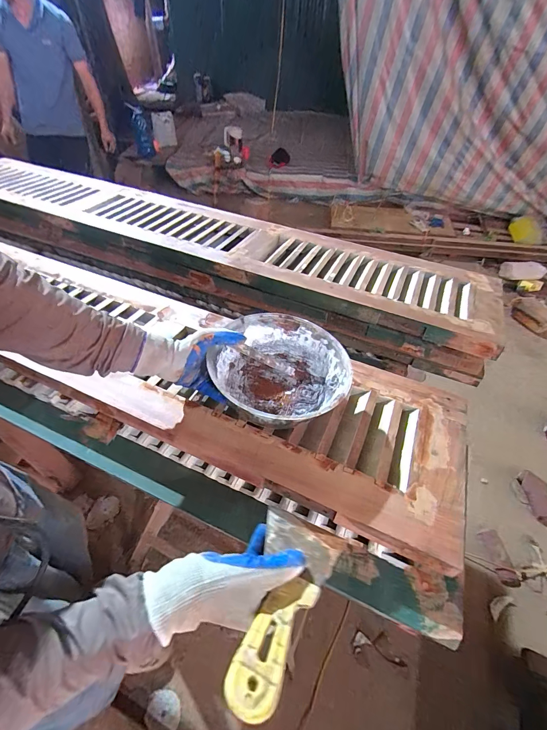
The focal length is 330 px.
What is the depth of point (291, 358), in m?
0.479
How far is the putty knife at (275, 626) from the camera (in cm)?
31.2
